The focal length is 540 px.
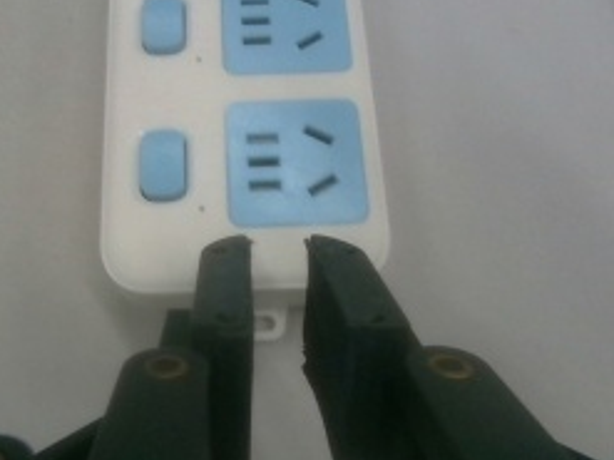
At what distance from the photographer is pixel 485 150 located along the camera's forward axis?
0.582 feet

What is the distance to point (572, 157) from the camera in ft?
0.592

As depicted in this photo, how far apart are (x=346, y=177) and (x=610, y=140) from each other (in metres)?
0.098

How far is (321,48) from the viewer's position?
14.7 centimetres

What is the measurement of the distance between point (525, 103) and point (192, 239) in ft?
0.392

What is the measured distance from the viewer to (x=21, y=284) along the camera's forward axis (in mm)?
146

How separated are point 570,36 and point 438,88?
5.0 cm

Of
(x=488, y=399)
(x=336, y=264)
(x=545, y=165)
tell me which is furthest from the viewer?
(x=545, y=165)

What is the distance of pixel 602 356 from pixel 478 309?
3.6cm

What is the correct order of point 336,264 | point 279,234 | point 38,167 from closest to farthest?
point 336,264, point 279,234, point 38,167

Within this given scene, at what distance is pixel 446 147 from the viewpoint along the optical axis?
0.176 metres

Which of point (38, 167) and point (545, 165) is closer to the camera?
point (38, 167)

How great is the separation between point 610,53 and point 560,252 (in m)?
0.073

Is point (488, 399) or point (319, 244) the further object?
point (319, 244)

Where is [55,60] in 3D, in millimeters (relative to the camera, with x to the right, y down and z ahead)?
(-82, -56, 168)

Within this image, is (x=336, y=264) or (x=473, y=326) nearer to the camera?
(x=336, y=264)

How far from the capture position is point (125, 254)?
12.5 cm

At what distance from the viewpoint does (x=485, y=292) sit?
0.163 m

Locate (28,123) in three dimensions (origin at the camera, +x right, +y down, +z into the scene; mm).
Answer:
(-88, -34, 160)

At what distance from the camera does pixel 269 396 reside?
147mm

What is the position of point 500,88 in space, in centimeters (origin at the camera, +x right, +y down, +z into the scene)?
(6.1, -4.5, 18.5)

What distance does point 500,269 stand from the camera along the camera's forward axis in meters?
0.166

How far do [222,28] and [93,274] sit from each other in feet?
0.256
